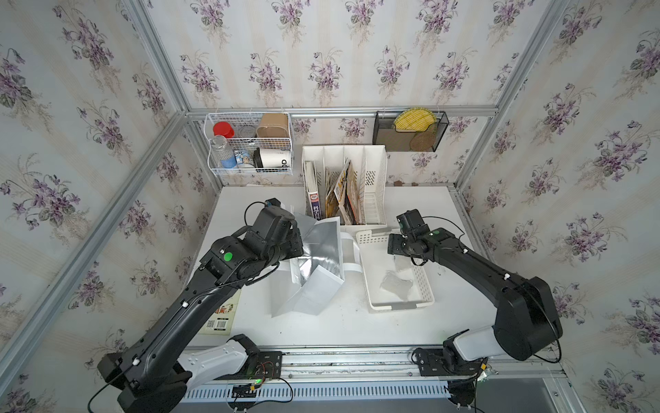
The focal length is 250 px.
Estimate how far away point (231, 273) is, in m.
0.404
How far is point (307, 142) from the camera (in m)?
1.100
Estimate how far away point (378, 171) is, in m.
1.093
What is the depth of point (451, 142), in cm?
110.1
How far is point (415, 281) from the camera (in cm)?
91.4
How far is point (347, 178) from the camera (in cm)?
94.3
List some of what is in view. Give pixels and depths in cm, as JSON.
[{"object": "white black cup", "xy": [263, 157], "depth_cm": 95.8}, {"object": "red white thick book", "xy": [313, 193], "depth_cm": 86.4}, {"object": "clear plastic bottle", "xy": [225, 155], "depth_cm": 92.9}, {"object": "red lidded jar", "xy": [223, 128], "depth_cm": 93.1}, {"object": "colourful history book in organizer", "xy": [352, 211], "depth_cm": 95.5}, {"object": "brown woven round coaster", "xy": [424, 140], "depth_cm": 98.3}]
